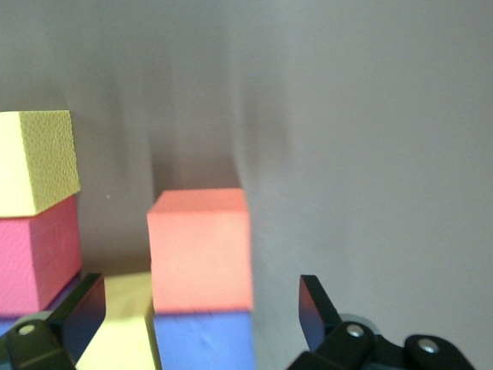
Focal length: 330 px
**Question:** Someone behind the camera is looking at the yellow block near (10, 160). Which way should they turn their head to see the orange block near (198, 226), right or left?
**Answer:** right

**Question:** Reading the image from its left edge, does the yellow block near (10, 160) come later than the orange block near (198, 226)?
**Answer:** no

